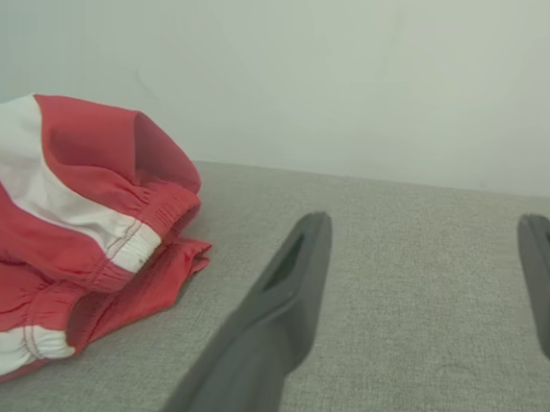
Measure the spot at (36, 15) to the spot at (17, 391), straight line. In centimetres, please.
54.3
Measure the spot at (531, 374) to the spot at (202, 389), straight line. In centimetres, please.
22.1
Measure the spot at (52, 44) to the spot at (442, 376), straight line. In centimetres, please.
64.1
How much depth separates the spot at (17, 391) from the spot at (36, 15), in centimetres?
40.4
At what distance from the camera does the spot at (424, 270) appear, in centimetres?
31.0
